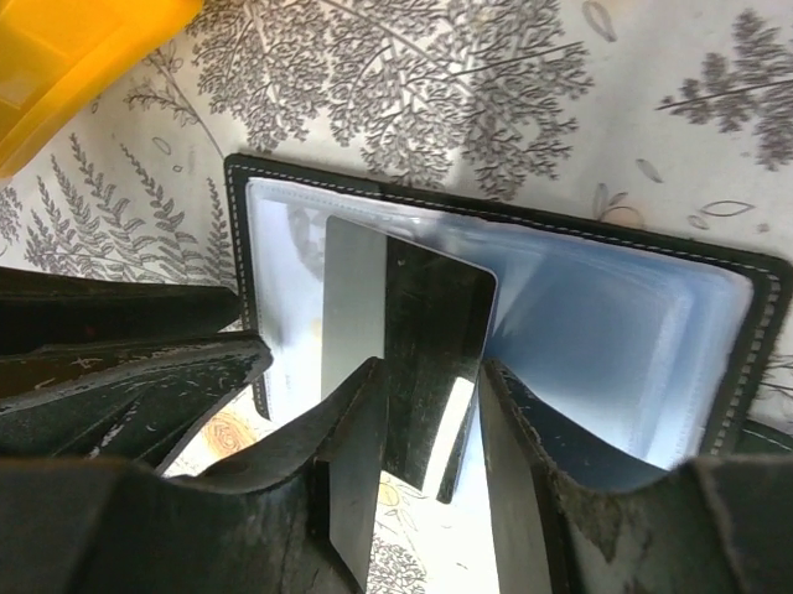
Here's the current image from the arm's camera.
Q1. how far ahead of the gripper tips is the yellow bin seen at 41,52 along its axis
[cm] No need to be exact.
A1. 5 centimetres

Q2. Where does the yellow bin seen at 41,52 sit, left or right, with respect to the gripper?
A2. left

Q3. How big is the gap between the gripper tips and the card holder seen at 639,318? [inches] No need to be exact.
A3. 2 inches

